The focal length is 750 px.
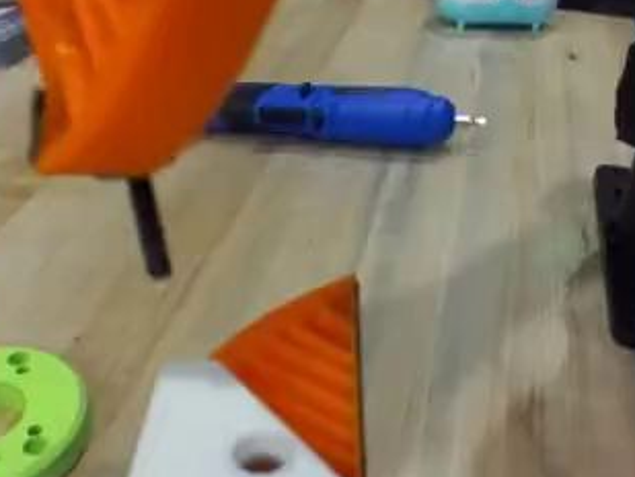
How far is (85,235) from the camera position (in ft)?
1.58

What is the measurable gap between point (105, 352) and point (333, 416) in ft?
0.96

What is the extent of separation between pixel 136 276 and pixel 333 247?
0.401 ft

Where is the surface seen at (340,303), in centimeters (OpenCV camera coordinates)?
(0.5, 1.4, 16.1)

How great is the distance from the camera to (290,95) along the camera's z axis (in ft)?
1.89

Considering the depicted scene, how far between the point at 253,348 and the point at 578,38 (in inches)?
30.31

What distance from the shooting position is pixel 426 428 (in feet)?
1.18

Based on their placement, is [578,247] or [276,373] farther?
[578,247]

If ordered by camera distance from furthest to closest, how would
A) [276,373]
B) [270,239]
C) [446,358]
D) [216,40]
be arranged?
1. [270,239]
2. [446,358]
3. [276,373]
4. [216,40]

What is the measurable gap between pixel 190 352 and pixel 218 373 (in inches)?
10.42

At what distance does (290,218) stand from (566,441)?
23.2 centimetres

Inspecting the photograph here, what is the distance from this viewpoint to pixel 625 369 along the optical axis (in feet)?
1.30

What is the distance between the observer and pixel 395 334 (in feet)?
1.36

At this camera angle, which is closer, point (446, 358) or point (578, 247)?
point (446, 358)

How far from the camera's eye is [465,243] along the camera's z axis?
0.49m

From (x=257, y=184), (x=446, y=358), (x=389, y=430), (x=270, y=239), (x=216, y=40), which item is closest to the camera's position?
(x=216, y=40)

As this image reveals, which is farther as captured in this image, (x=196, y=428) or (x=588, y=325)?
(x=588, y=325)

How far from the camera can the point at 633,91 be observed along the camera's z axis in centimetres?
40.4

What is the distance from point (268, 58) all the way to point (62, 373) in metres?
0.45

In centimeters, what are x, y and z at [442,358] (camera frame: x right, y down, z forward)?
(6.8, 6.5, 39.9)

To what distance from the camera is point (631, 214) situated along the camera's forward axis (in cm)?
45.1

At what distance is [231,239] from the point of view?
484 mm

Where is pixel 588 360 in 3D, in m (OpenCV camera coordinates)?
(0.149, 0.067, 0.401)
